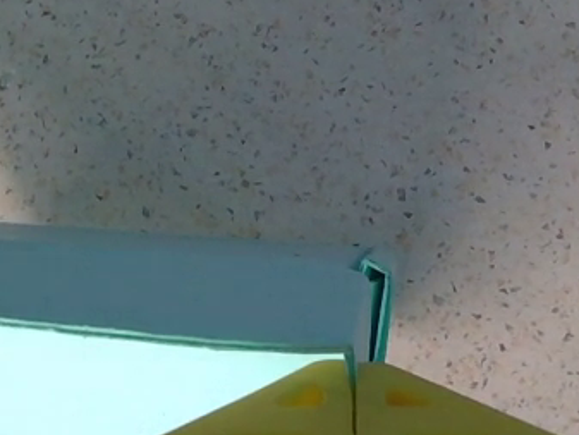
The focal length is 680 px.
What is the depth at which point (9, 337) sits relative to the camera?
0.372 feet

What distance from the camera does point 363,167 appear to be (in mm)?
249

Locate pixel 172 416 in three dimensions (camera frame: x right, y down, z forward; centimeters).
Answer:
(-1.9, 3.3, 11.7)

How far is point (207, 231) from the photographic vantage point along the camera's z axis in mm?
261

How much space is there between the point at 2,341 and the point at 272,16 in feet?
0.575

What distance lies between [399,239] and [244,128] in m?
0.072

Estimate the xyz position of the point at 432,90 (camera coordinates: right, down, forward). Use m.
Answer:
(0.053, -0.047, 0.243)

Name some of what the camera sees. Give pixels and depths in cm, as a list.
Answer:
- box [71, 305]: 10.7 cm

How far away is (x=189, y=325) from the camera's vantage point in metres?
0.101

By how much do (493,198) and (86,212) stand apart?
0.511 ft

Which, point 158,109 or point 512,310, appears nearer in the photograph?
point 512,310

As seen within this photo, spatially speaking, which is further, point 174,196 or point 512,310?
point 174,196

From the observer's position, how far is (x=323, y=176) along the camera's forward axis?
9.90 inches

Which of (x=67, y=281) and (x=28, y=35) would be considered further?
(x=28, y=35)

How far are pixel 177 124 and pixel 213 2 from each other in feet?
0.163

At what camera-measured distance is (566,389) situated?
0.771 ft

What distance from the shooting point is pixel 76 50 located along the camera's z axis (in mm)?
271

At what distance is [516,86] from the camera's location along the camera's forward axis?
237mm
